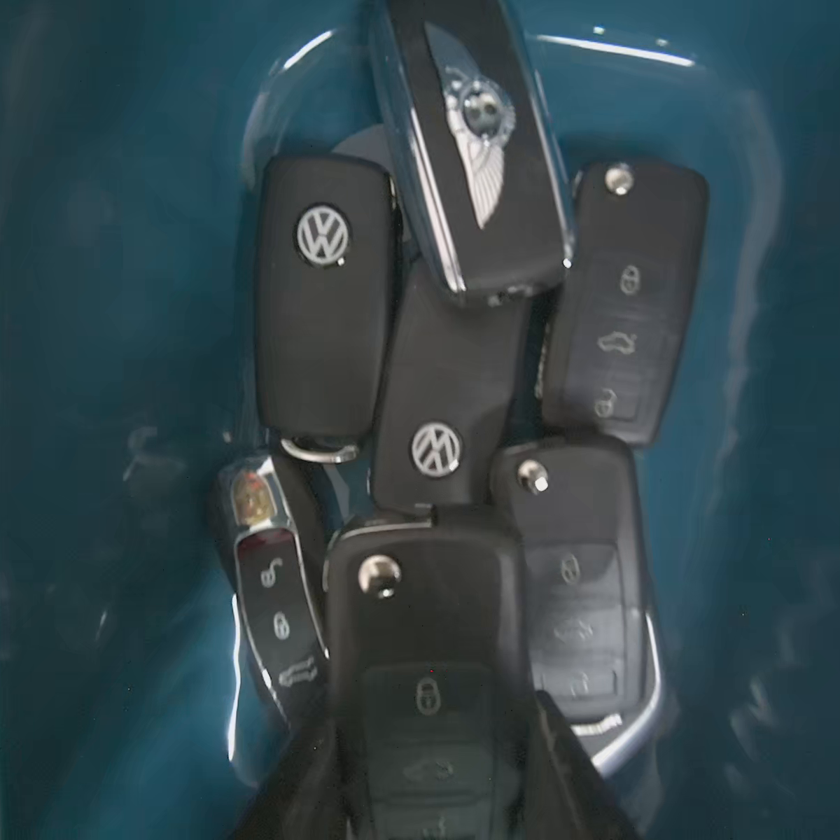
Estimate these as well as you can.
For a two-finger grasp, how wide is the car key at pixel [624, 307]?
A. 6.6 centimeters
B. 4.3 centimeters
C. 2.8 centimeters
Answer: C. 2.8 centimeters
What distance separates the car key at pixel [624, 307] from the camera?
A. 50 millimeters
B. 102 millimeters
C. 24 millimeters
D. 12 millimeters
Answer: B. 102 millimeters
